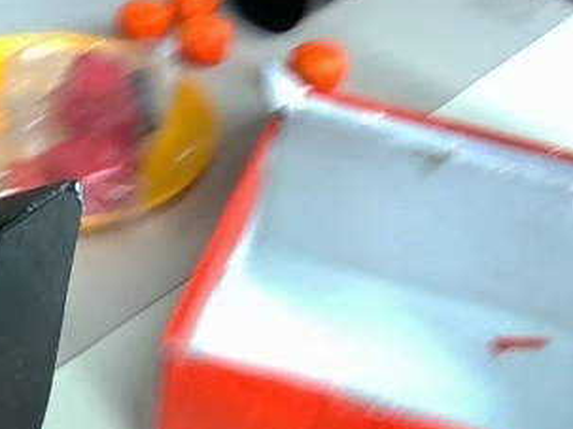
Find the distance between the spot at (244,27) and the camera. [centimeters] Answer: 59.6
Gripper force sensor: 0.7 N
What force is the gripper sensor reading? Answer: 0.7 N
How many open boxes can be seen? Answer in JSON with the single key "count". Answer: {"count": 1}
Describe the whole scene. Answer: An open red box with a white interior sits on a pale surface, with a small red item inside it. Beside it is a yellow dish holding something red and some clear, shiny material, and several round orange items lie near the top. The picture is blurry, and a dark gripper part shows at the left edge.
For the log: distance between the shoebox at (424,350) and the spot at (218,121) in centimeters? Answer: 21.5
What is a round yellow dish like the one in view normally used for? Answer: It is normally used for holding or serving food.
